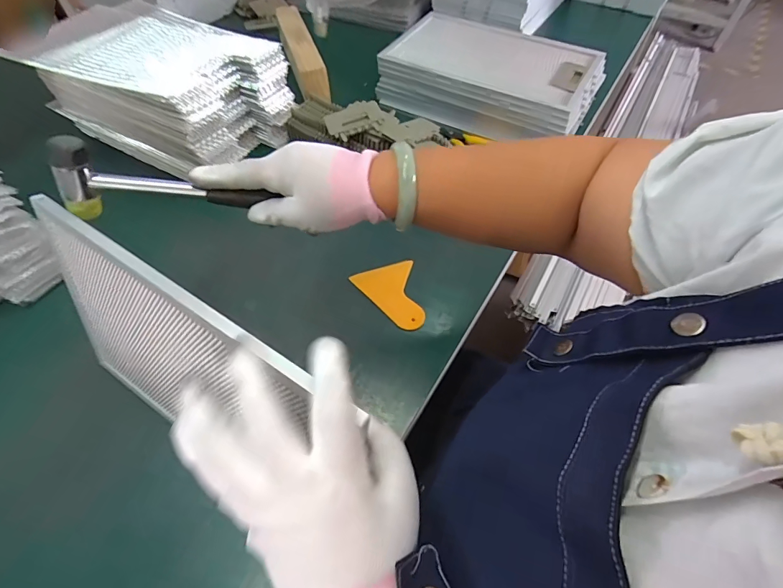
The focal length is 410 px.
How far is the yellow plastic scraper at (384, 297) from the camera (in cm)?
51.1
